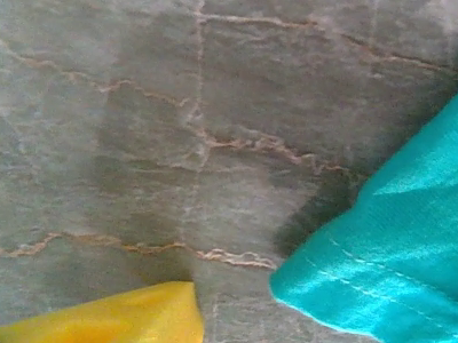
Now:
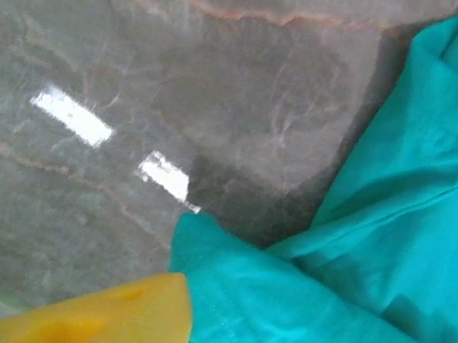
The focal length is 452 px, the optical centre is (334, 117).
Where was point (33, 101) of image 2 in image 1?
out of view
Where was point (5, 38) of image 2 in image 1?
out of view
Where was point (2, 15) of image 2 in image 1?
out of view
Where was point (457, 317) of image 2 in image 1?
out of view
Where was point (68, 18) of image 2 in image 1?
out of view
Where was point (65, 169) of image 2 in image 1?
out of view
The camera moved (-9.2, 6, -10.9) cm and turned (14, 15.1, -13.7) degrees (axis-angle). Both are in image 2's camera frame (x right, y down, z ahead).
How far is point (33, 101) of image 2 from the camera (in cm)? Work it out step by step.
Match in image 1: out of view, so can't triangulate
Depth ~ 15.4 cm
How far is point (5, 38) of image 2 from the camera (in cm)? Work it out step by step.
Match in image 1: out of view, so can't triangulate
Depth ~ 14.7 cm
